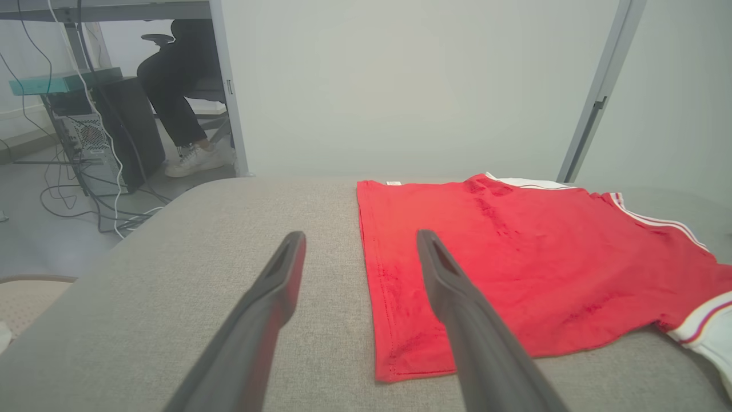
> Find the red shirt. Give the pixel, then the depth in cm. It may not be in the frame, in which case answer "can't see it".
515,262, 30.0 centimeters
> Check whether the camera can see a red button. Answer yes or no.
No
